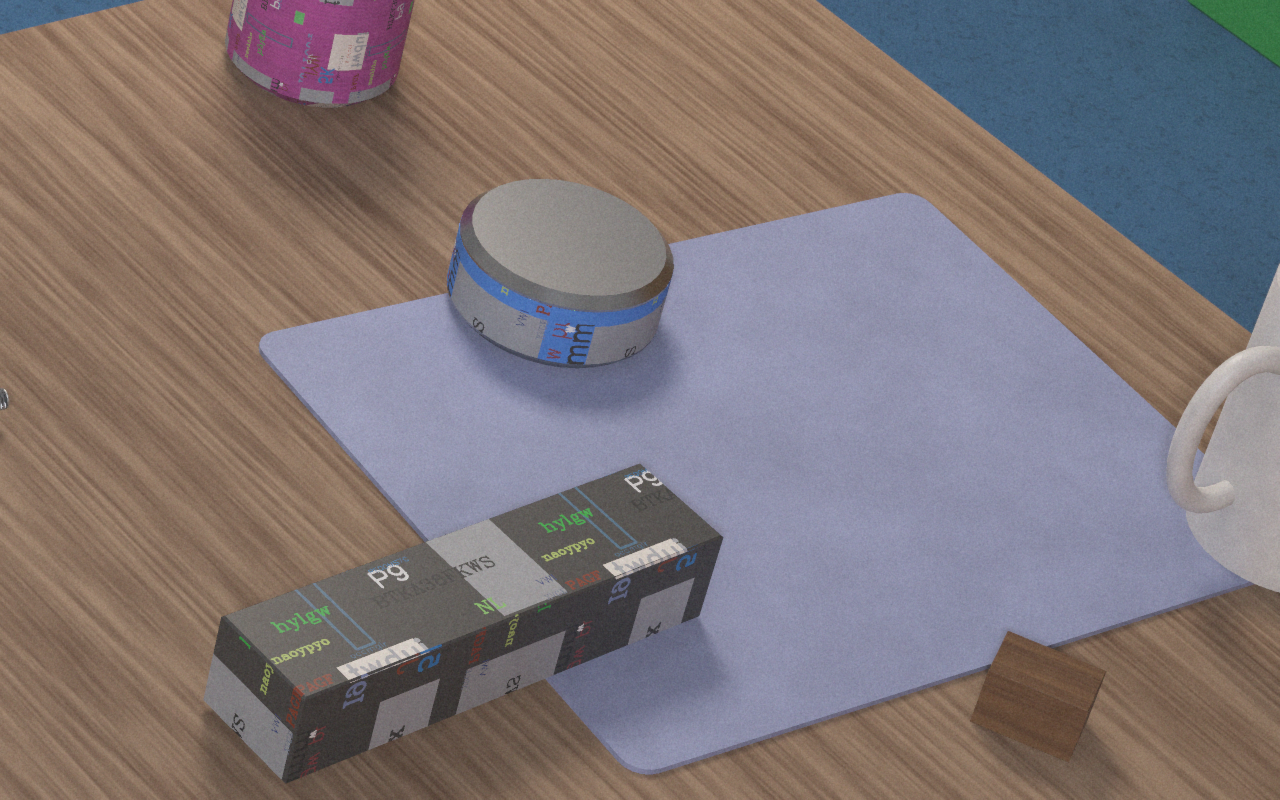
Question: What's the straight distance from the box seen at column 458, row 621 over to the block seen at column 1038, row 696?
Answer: 0.21 meters

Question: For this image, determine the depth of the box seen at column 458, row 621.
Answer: 1.34 meters

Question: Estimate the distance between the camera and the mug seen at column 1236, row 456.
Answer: 1.51 meters

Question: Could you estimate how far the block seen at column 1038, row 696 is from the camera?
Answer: 1.41 meters

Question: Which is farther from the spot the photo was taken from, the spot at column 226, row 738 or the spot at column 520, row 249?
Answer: the spot at column 520, row 249

